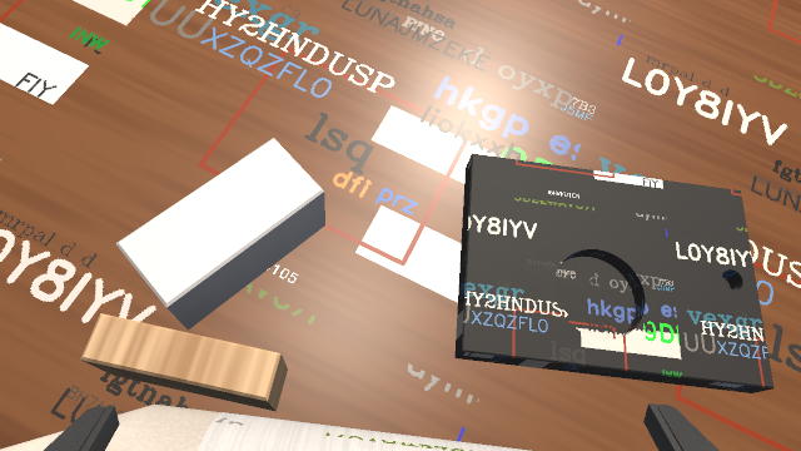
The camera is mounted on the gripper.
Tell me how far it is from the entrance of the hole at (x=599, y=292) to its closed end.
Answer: About 0.7 centimeters.
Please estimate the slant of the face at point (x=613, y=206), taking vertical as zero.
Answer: About 90°.
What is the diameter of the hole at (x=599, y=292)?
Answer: About 3.1 centimeters.
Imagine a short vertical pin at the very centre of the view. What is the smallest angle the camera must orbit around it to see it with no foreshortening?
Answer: About 65°.
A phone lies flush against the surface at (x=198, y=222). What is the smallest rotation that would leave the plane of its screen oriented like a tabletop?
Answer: About 0°.
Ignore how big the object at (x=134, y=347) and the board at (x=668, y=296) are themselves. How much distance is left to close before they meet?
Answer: About 5.4 centimeters.
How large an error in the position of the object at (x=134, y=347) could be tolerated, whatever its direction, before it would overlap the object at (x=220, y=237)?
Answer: About 0.5 centimeters.
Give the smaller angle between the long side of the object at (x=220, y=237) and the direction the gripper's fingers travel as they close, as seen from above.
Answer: About 43°.
